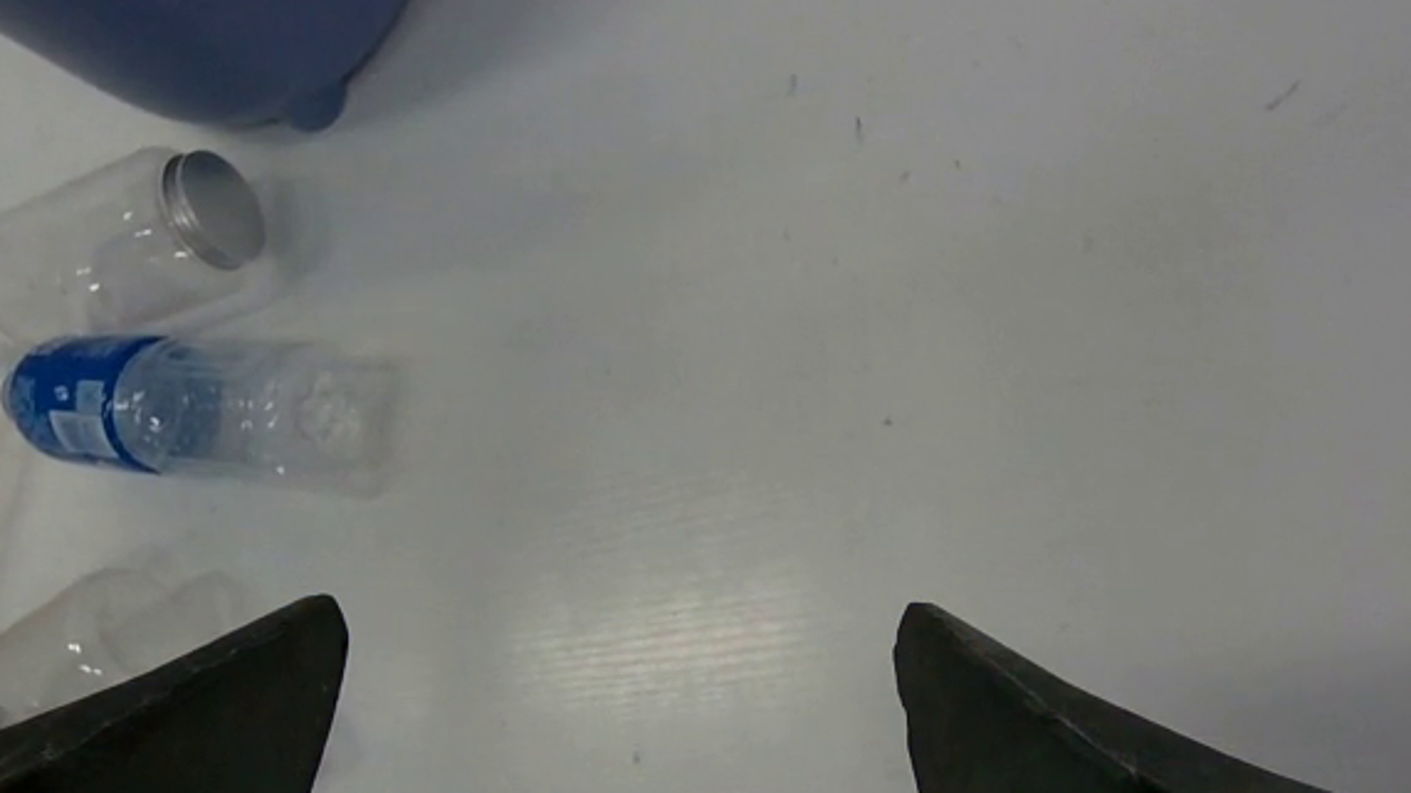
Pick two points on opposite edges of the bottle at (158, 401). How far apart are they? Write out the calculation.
True span ≈ 17.4 cm
Edge pixels: (7, 387), (388, 423)
Span in pixels = sqrt((388 - 7)^2 + (423 - 387)^2) = 383 px
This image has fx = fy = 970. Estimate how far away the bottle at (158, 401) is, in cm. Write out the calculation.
Depth = focal length * true span / span in pixels = 970 * 17.4 / 383 = 44.1 cm
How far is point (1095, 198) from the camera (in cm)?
35.3
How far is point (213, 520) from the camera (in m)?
0.46
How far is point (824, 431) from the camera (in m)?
0.37
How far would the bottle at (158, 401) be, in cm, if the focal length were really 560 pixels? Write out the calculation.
Depth = focal length * true span / span in pixels = 560 * 17.4 / 383 = 25.4 cm
